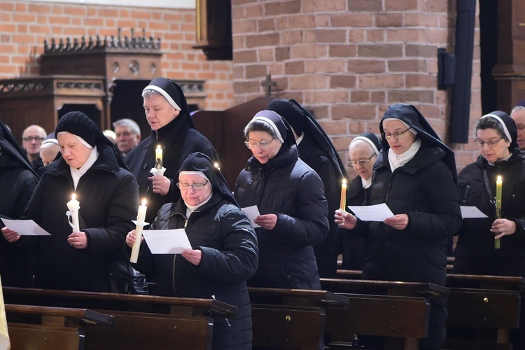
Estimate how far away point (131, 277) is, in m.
9.593
